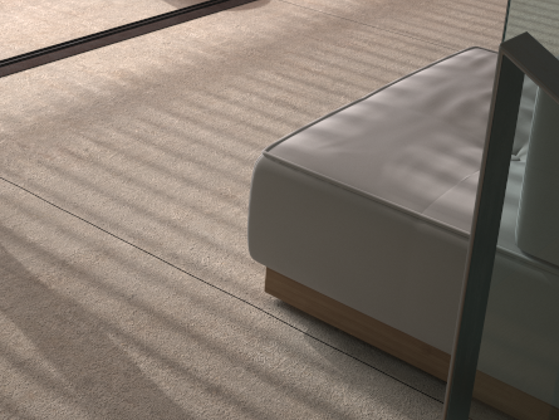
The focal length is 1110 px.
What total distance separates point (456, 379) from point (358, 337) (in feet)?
3.23

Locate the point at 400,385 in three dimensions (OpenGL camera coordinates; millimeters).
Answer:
(241, -351, -2376)

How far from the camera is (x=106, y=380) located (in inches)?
89.9

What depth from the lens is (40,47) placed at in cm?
406

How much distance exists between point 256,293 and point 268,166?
1.15ft

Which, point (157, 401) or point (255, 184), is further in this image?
point (255, 184)

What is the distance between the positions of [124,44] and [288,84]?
0.68 m

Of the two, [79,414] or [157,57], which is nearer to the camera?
[79,414]

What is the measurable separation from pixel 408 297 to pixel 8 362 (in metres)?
0.82

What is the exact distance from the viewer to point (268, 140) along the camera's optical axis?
3.42 metres

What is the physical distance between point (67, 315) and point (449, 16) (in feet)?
9.05

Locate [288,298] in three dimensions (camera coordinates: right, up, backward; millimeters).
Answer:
(17, -196, -2572)

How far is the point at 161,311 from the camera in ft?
8.29

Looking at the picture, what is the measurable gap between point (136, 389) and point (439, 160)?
0.80 metres

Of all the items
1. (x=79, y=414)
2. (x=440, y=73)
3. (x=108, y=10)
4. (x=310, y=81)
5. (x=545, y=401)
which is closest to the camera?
(x=545, y=401)

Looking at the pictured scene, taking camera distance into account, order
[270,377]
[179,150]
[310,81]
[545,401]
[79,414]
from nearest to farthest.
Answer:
[545,401] < [79,414] < [270,377] < [179,150] < [310,81]

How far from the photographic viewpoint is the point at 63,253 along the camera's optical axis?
2.71 m

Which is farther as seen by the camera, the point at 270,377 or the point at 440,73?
the point at 440,73

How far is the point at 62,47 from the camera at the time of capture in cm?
402

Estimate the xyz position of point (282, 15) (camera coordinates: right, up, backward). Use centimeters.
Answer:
(1, 80, -458)

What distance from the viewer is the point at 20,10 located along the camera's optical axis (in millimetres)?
4437

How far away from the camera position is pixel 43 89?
3.63 metres

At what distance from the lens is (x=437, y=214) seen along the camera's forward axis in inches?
88.3
